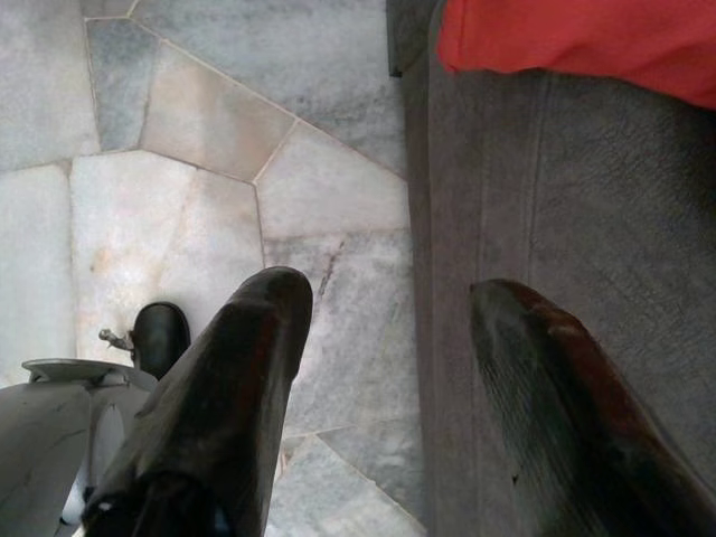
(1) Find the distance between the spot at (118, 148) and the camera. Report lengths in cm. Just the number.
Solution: 61.2
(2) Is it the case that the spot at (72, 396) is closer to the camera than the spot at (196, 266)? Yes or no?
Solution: Yes
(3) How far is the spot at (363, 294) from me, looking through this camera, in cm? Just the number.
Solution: 69.4
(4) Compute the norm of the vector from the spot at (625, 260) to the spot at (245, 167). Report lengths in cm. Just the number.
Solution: 51.3
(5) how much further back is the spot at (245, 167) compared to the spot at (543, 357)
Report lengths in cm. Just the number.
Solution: 57.5
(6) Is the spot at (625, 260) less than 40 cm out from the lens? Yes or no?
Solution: Yes
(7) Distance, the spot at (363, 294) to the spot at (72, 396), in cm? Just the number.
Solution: 47.2
